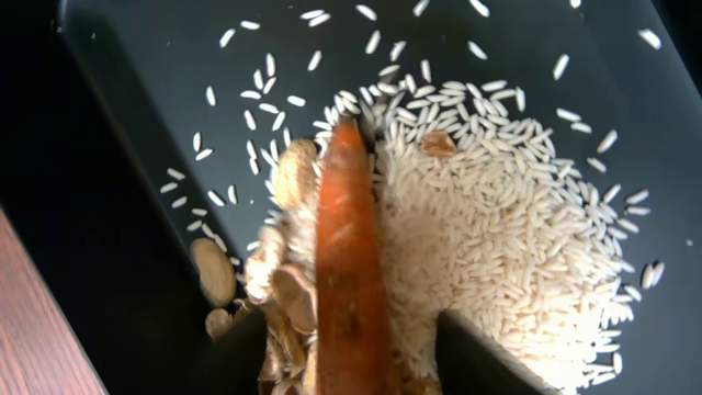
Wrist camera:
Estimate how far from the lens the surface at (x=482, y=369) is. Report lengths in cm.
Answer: About 6.2 centimeters.
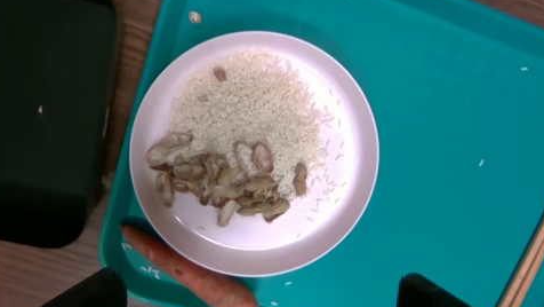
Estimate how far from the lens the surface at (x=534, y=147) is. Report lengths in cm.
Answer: About 32.0 centimeters.
